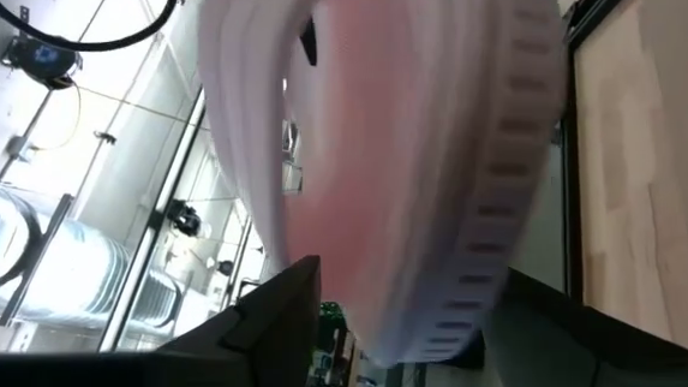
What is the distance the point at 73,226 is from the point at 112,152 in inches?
30.34

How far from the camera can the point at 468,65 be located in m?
0.066

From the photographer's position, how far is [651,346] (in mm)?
56

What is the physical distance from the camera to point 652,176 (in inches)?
17.55

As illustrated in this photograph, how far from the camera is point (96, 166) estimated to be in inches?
105.83

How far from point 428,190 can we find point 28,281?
249.7cm

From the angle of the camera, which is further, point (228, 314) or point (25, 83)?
point (25, 83)

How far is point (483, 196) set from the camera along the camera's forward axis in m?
0.071

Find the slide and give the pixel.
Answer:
(395,165)

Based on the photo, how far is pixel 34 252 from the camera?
1.988 meters

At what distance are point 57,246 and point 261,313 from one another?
2561mm

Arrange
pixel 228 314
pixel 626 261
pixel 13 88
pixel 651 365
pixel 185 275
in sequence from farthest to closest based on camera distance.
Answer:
pixel 185 275 → pixel 13 88 → pixel 626 261 → pixel 228 314 → pixel 651 365

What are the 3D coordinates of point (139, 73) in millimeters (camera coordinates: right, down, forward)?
(-1519, -891, 2981)

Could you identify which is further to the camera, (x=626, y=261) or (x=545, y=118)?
(x=626, y=261)

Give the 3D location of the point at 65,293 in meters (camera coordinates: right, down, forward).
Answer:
(-1.530, 0.553, 2.179)

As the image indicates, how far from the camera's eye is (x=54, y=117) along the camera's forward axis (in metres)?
2.397

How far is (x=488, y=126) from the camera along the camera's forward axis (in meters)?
0.067

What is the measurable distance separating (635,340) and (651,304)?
0.468 meters
